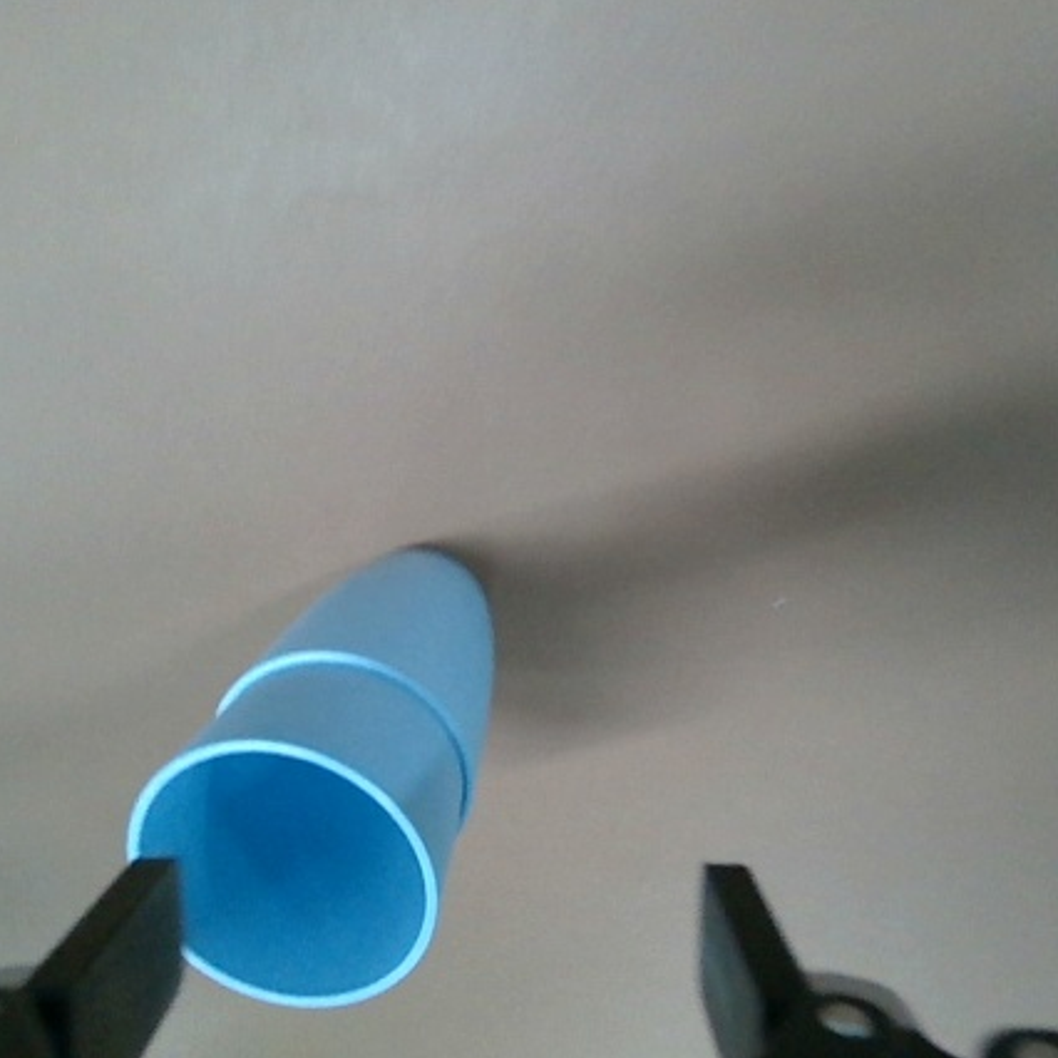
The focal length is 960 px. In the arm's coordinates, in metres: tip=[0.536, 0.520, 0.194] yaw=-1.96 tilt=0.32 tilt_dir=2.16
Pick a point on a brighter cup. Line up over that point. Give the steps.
Brighter cup: at (376, 783)
Spot straight below the gripper: (577, 509)
Error right in the picture ≈ -0.027 m
Error up in the picture ≈ -0.011 m
Picture right, in the arm's axes = (cos(yaw), sin(yaw)) = (cos(-1.96), sin(-1.96)) = (-0.379, -0.925)
Picture up, in the arm's axes = (-sin(yaw), cos(yaw)) = (0.925, -0.379)
Move = error right * picture right + error up * picture up = -0.027 * (-0.379, -0.925) + (-0.011) * (0.925, -0.379) = (0.000, 0.029) m
Goal = tip + move = (0.536, 0.520) + (0.000, 0.029) = (0.536, 0.549) m
Distance to move = sqrt(0.000^2 + 0.029^2) = 0.029 m
Already lined up (within 0.02 m)? 0.029 >= 0.02, so no
